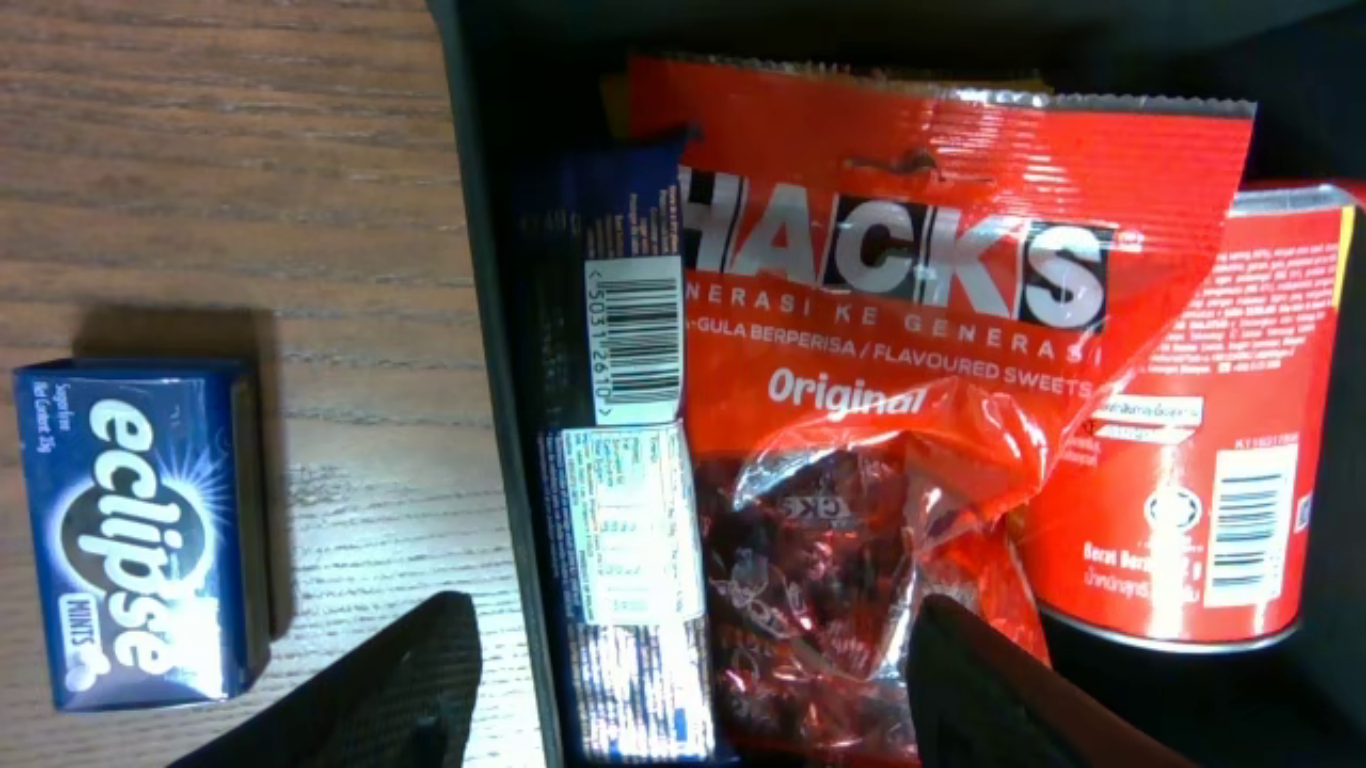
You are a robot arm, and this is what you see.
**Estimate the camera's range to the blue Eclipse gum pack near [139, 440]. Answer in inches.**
5.7

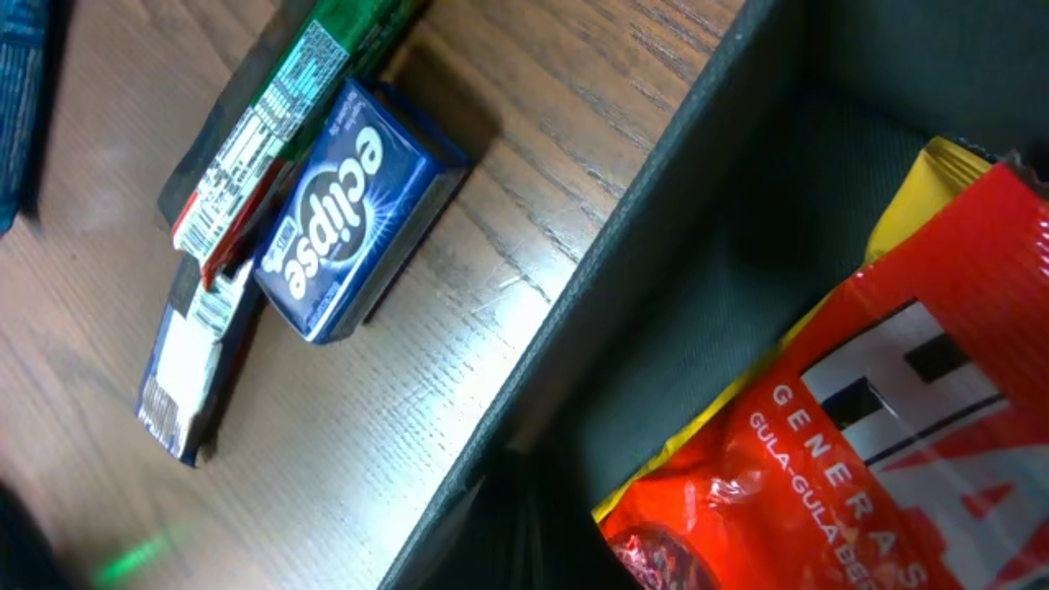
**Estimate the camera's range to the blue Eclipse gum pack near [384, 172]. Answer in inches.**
5.7

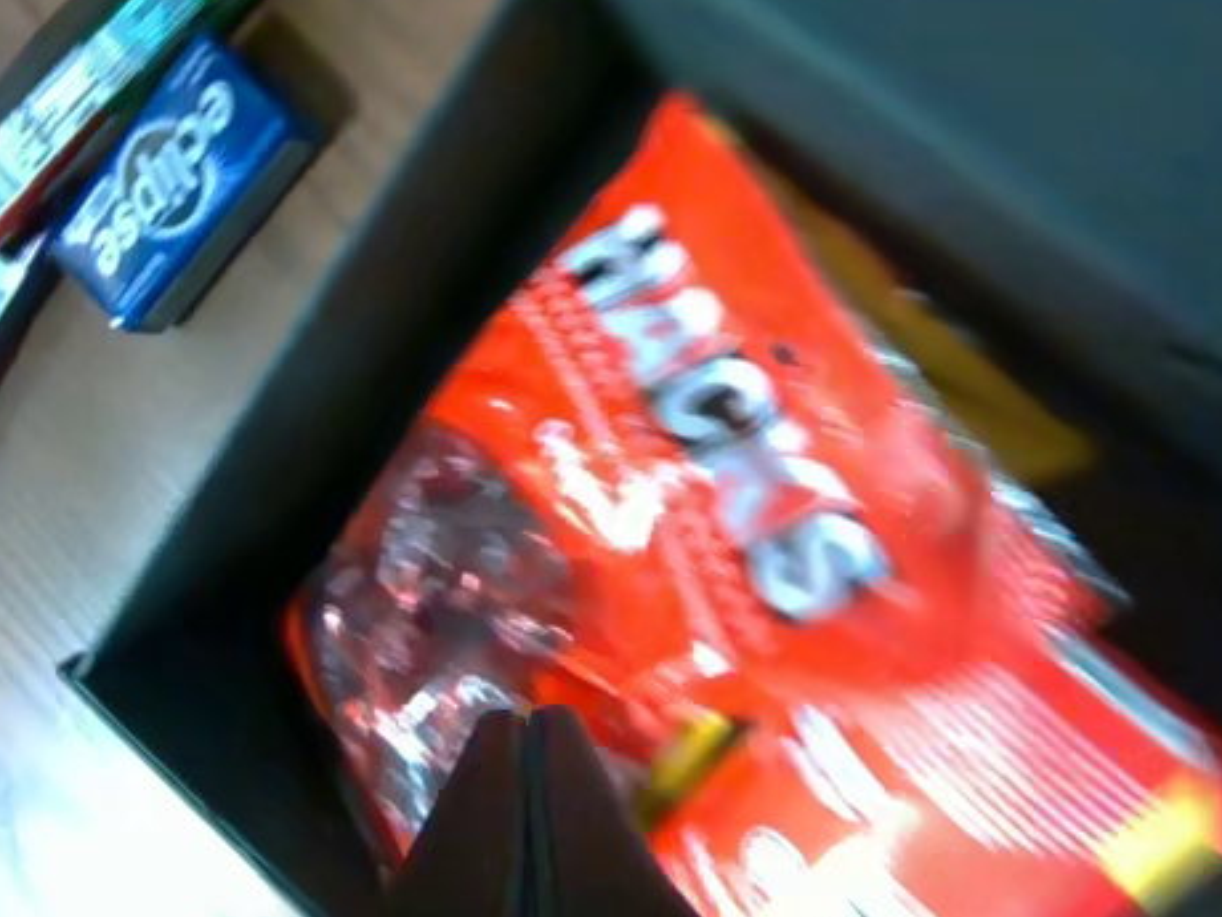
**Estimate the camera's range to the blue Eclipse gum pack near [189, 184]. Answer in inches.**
9.0

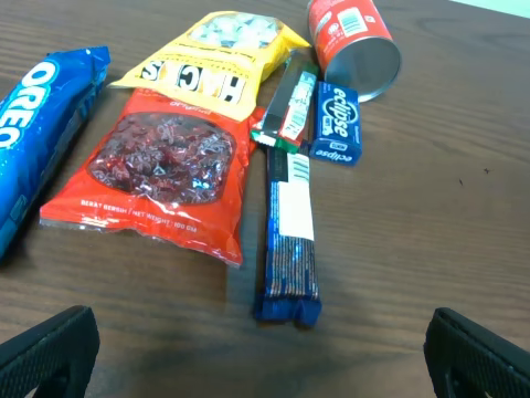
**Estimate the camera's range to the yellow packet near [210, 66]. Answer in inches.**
11.0

